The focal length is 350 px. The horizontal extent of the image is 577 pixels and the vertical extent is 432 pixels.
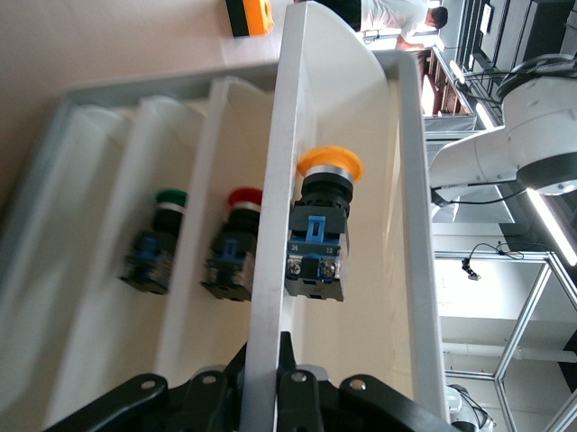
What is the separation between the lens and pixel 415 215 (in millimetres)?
189

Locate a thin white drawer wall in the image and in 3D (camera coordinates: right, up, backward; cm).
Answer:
[275, 226], at (-0.7, -0.3, -14.4)

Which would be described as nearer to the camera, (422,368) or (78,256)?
(422,368)

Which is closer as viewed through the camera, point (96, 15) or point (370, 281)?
point (370, 281)

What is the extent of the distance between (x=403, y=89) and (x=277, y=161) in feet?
0.396

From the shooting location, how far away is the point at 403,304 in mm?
182

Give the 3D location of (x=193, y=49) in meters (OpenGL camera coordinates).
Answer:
(-0.145, 0.254, -0.515)

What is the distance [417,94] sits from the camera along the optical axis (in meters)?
0.219

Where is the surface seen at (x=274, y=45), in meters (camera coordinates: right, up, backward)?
(-0.046, 0.475, -0.944)

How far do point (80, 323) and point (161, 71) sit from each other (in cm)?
34.1

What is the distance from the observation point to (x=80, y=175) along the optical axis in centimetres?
28.2

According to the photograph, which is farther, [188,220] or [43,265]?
[43,265]

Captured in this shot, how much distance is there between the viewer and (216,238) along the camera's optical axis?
9.25 inches

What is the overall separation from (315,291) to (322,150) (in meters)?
0.075

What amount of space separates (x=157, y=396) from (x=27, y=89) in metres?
0.275

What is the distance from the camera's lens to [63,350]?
0.810 feet

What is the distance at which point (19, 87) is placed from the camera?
25.9 cm

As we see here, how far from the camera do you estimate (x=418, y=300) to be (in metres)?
0.173
